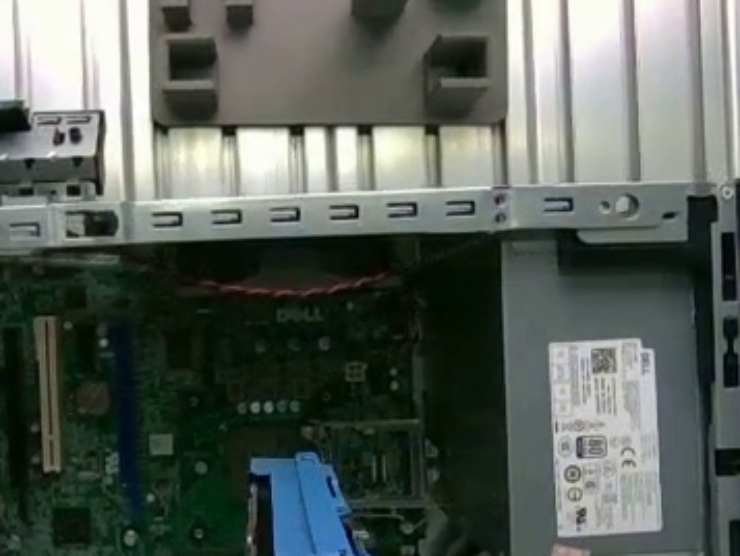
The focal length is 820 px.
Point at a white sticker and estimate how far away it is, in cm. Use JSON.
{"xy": [604, 380], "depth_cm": 32.7}
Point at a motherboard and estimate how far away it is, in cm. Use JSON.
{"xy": [139, 384], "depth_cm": 46.5}
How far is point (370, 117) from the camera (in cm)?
47.8
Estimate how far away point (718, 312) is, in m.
0.318
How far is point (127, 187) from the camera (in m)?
0.481
